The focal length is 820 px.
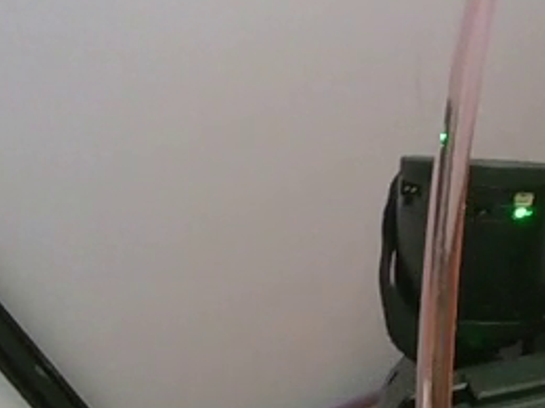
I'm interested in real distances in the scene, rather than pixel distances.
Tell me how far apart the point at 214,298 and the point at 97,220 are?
0.13 m

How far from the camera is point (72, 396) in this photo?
0.88 meters

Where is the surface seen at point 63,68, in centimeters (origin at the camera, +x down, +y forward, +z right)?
(-12.0, 75.8, -17.9)

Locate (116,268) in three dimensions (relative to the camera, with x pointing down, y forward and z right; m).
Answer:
(0.062, 0.827, -0.146)

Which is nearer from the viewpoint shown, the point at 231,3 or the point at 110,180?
the point at 231,3

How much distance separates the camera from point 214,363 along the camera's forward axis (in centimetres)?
85.7

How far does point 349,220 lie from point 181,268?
0.17 meters

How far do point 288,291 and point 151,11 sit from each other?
293 mm

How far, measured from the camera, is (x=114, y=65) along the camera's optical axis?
2.470 ft

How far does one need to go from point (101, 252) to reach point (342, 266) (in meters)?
0.23

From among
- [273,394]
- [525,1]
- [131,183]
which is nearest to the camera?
[525,1]

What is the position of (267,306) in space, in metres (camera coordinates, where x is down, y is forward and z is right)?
(0.101, 0.828, -0.002)

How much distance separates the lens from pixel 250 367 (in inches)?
33.66

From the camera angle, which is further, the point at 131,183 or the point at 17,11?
the point at 131,183

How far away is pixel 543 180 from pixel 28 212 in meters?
0.64

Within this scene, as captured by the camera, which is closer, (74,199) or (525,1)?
(525,1)

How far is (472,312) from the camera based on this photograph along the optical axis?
260 mm

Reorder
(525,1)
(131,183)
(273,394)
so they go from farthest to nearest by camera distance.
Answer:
1. (273,394)
2. (131,183)
3. (525,1)

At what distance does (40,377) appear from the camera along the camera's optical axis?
33.64 inches

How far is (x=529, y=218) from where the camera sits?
0.26m

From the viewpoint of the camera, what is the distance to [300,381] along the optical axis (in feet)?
2.81

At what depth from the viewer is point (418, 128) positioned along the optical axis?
750mm
